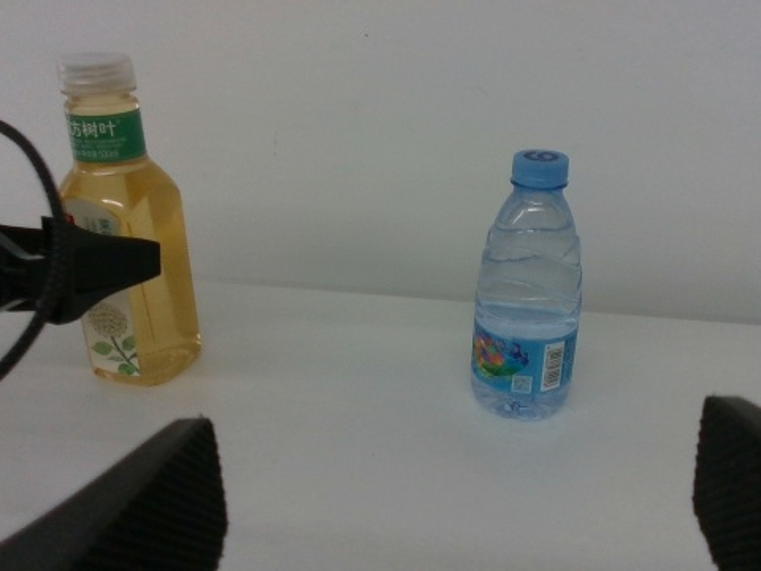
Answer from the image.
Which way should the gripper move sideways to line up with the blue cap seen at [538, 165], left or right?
right

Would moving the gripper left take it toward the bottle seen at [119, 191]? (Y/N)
Y

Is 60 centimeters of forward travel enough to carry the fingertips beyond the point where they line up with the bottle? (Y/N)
Y

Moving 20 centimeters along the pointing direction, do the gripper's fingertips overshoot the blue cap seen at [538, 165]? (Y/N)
N

